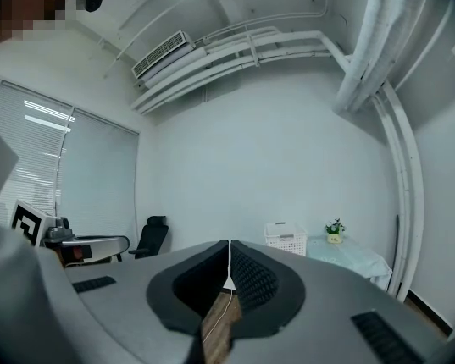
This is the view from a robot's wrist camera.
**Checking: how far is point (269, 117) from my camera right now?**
about 4.4 feet

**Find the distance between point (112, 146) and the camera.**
about 4.6 feet

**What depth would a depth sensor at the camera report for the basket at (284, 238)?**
about 2.3 feet

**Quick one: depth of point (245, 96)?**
about 4.8 feet

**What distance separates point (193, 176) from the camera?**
about 5.4 feet

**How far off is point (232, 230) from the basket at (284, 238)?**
about 2.5 feet

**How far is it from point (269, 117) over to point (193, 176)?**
about 3.9 feet

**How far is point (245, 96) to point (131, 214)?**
about 7.6 feet

